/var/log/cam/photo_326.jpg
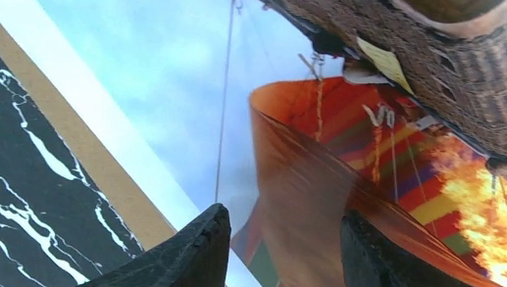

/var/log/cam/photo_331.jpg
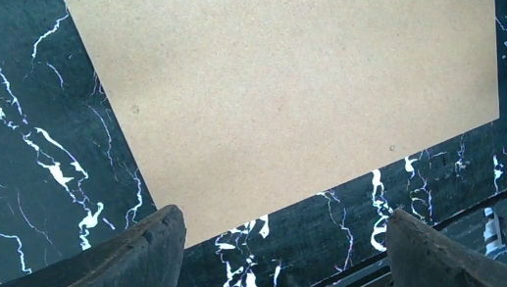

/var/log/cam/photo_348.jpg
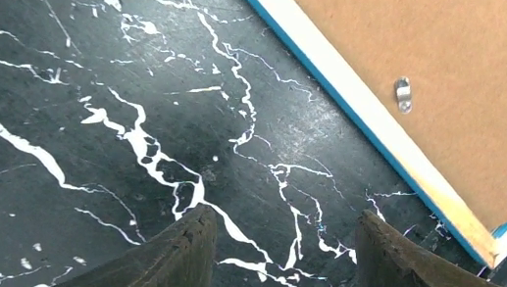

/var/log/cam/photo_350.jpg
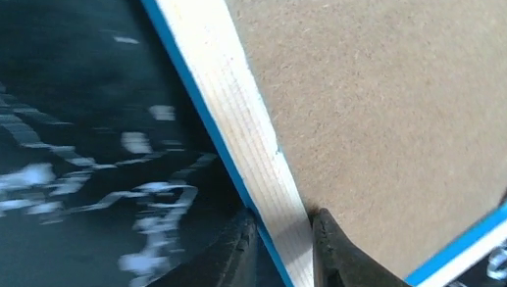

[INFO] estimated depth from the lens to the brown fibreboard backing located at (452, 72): 6.1 inches
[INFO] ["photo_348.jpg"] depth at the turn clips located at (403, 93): 9.9 inches
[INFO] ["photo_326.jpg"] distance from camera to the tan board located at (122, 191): 7.2 inches
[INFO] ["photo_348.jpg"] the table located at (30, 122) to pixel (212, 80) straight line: 3.9 inches
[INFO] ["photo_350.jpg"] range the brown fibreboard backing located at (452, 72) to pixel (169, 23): 4.2 inches
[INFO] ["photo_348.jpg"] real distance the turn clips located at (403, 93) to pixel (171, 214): 6.2 inches
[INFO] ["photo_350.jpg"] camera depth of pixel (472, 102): 6.5 inches
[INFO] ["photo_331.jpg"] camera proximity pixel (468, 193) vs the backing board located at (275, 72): The backing board located at (275, 72)
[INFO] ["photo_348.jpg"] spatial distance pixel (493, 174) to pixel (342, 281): 4.8 inches
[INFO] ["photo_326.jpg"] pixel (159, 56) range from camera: 5.5 inches
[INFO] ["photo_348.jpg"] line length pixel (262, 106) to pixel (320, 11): 2.5 inches
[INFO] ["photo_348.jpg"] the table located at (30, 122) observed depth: 9.4 inches
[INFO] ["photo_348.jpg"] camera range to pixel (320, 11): 9.5 inches
